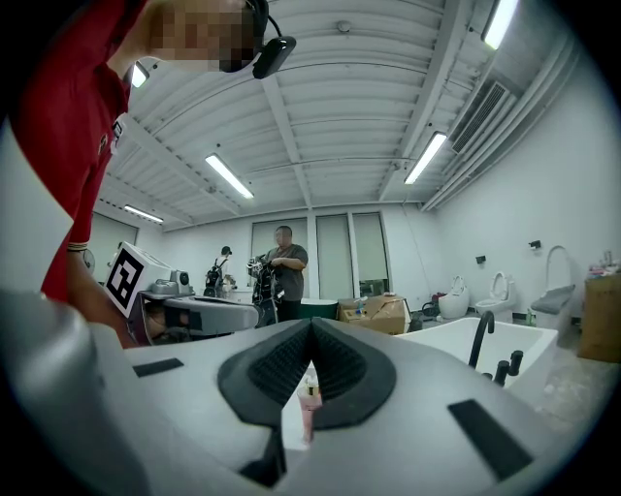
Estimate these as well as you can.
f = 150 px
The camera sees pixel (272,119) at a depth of 1.55 metres.
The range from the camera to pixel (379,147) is 2.02 metres.
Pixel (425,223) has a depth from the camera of 3.25 metres.
